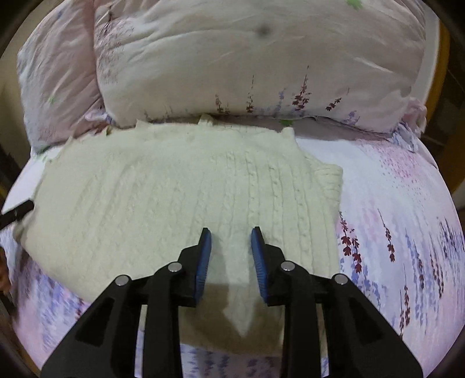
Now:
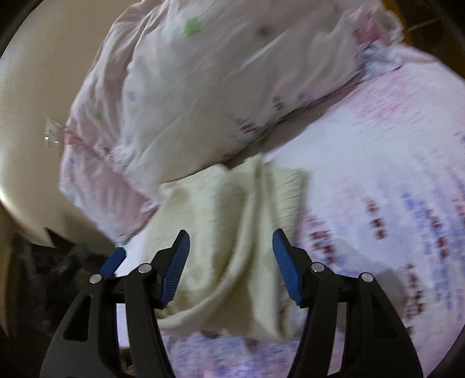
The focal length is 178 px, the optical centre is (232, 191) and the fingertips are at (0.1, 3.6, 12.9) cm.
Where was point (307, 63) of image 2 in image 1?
[380, 100]
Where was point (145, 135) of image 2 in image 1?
[191, 20]
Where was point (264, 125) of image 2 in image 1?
[305, 110]
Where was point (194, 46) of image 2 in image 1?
[343, 11]
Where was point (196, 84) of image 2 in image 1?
[316, 29]
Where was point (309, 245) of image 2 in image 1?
[339, 248]
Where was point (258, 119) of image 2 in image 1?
[312, 102]
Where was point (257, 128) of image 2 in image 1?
[301, 108]
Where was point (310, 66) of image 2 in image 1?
[378, 103]
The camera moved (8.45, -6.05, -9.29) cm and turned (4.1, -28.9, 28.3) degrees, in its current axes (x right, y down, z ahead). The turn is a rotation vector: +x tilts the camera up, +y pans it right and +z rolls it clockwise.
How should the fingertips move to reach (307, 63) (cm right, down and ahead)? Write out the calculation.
Same point in image 1: (380, 100)
Lens distortion: too large to triangulate
Depth ≈ 16.2 cm
Right of the camera ≈ 9.3 cm
Down from the camera ≈ -15.7 cm
From the fingertips = (right, down, depth) − fingertips = (9.3, -15.7, 16.2) − (0.1, 3.6, 12.9) = (9.2, -19.3, 3.3) cm
Would the fingertips close on that exact spot? no
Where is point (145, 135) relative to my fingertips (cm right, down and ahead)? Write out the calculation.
Same point in image 1: (191, 20)
Lens distortion: too large to triangulate
Depth ≈ 24.6 cm
Right of the camera ≈ -13.6 cm
Down from the camera ≈ -8.8 cm
From the fingertips = (right, down, depth) − fingertips = (-13.6, -8.8, 24.6) − (0.1, 3.6, 12.9) = (-13.7, -12.4, 11.7) cm
Would the fingertips close on that exact spot? no
